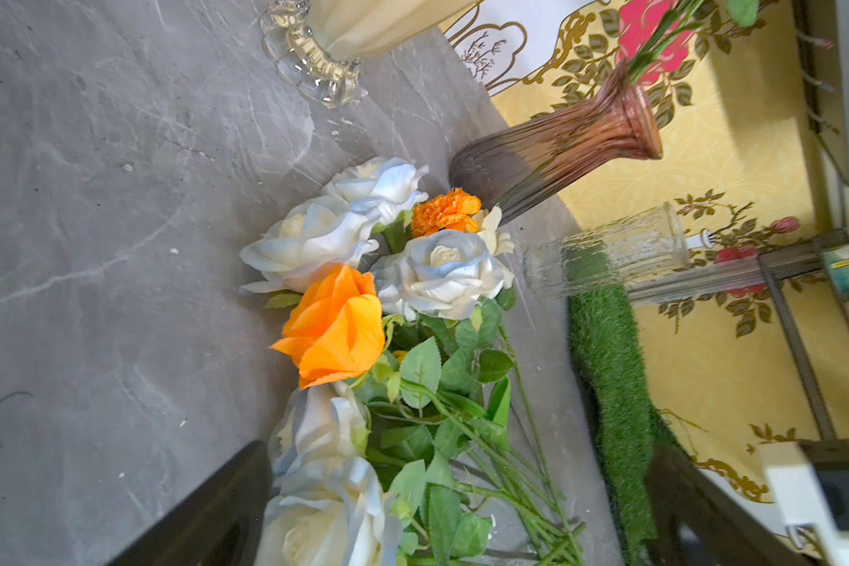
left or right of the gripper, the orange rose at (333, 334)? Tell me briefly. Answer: Left.
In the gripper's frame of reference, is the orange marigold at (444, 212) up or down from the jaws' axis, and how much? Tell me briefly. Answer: Move the gripper 49 mm down.
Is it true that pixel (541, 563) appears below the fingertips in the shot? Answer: Yes.
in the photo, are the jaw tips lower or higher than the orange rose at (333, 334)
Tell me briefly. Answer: The jaw tips are lower in the photo.
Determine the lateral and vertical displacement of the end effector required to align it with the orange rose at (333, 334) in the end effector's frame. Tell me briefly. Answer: The gripper should go 64 mm left and 43 mm down.
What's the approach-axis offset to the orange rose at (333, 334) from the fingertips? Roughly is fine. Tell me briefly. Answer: About 101 mm along the axis.
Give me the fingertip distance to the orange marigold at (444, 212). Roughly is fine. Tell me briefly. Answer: Around 280 mm, I'd say.
